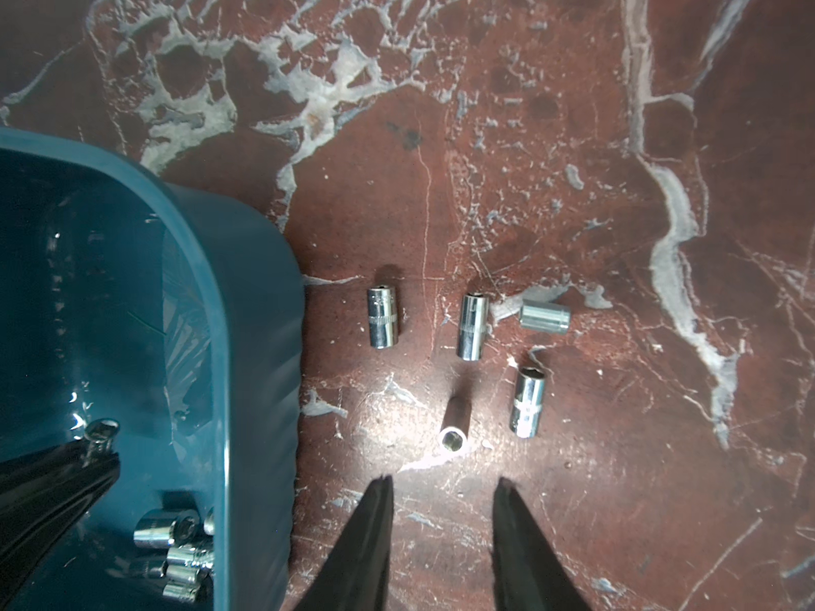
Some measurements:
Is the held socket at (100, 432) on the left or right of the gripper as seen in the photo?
Left
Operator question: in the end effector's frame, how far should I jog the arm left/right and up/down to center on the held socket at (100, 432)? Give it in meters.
Left by 0.162 m, then down by 0.037 m
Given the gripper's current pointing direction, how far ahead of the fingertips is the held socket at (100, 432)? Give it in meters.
0.056 m
